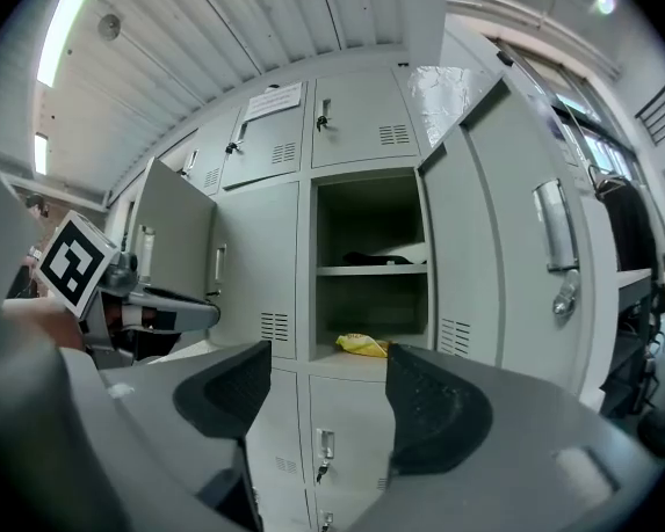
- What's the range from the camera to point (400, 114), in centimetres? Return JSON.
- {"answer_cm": 34.2}
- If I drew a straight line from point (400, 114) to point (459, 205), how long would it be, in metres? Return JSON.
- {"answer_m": 0.313}
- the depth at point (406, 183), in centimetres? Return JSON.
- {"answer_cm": 39.3}
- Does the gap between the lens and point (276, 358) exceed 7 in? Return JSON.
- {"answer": true}
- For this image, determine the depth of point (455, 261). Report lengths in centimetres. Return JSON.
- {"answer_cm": 25.5}
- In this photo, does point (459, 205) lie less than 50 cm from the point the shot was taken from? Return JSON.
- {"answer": true}
